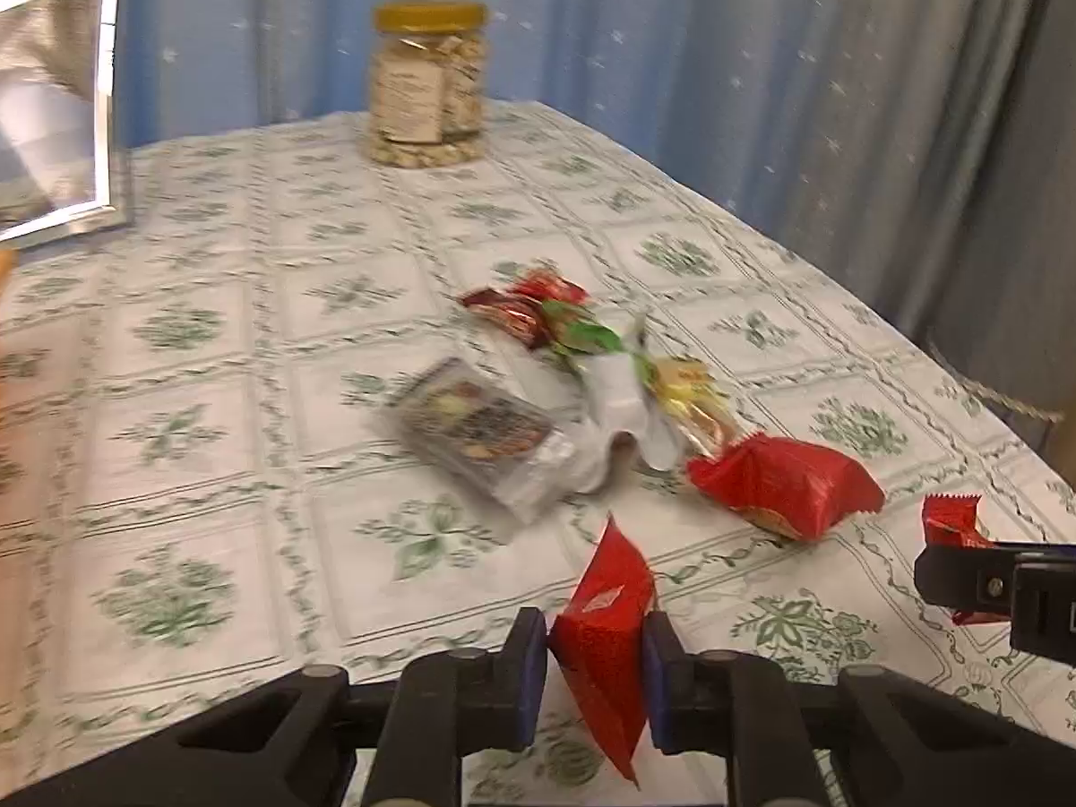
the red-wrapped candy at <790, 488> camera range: 22.8 cm
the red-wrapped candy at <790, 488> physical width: 3.4 cm
